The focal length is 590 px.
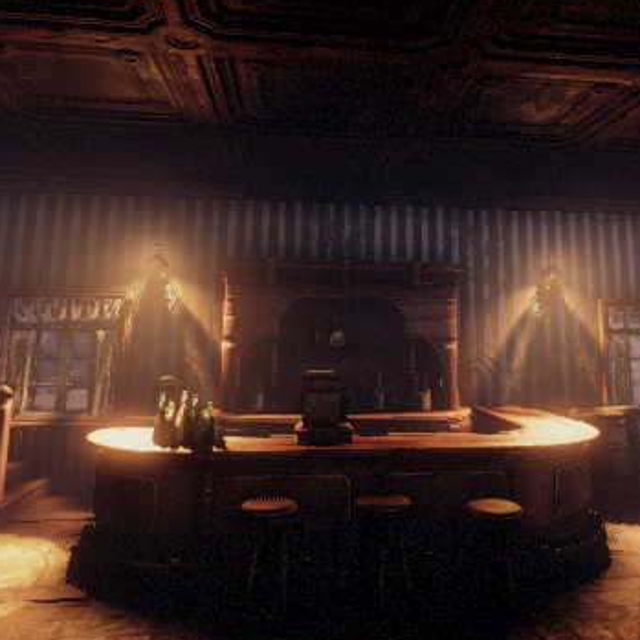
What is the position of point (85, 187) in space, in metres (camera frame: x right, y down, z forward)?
(-3.06, -1.77, 7.88)

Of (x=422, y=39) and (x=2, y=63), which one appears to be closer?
(x=422, y=39)

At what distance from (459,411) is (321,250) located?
2799mm

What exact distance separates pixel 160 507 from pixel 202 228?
3.96m

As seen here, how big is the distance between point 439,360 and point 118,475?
4.16 meters

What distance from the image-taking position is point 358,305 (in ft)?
26.3

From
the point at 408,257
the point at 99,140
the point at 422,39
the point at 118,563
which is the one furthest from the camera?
the point at 408,257

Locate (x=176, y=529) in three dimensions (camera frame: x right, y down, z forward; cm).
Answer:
(-112, 164, 512)

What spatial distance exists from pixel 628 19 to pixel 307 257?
5.23 metres

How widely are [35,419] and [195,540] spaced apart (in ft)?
12.1

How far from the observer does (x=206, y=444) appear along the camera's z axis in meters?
5.36

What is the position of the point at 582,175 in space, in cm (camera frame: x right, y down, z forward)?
(333, -183, 698)

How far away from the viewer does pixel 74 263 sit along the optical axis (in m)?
7.92

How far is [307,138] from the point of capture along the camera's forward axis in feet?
19.6

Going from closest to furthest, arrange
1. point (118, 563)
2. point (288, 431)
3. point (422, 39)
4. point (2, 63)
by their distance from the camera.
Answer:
point (422, 39) → point (2, 63) → point (118, 563) → point (288, 431)

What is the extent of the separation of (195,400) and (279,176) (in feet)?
11.1

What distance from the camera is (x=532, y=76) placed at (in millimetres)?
4286

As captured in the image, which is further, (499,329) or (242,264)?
(499,329)

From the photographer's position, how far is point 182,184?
7.91m

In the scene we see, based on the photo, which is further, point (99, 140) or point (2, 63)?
point (99, 140)

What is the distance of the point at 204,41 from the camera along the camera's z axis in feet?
13.1

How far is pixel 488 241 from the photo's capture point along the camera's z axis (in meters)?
8.17

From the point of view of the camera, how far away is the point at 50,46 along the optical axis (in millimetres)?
4199
